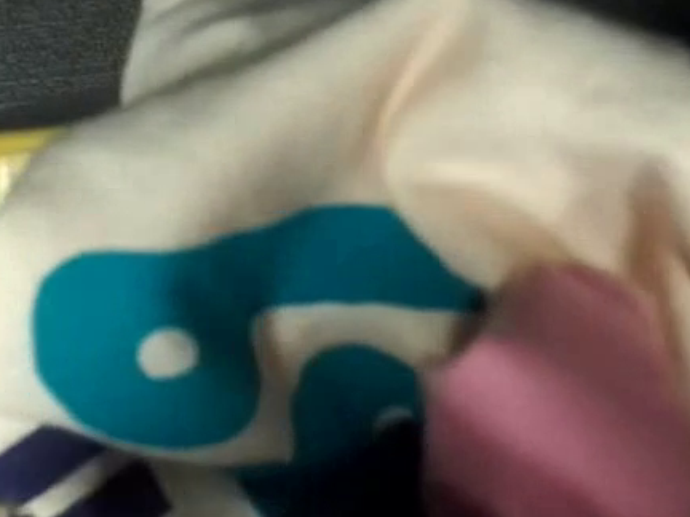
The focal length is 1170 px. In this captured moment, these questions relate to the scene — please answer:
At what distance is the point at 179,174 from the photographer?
14.0cm

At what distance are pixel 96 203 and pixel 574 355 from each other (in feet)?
0.192

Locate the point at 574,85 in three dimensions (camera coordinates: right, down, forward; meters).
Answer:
(0.027, -0.020, 0.134)

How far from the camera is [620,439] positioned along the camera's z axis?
0.382 ft

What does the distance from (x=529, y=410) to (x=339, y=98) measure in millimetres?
44

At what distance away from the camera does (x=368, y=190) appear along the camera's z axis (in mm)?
140

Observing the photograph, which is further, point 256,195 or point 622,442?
point 256,195

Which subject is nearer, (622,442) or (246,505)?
(622,442)

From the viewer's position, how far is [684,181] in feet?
0.420

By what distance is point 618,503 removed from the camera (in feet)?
0.372

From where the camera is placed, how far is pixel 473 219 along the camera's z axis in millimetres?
135

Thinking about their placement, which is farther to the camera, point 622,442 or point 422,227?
point 422,227

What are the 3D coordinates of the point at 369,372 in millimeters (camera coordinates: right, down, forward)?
(3, 13, 136)

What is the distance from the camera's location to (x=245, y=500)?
0.138 m

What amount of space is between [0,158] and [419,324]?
65 mm

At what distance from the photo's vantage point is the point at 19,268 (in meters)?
0.141

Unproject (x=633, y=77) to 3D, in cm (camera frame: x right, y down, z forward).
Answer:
(3.3, -2.1, 13.4)

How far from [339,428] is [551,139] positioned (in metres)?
0.042

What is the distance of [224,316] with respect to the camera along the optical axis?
13.8 centimetres

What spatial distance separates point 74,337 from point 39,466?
16 mm
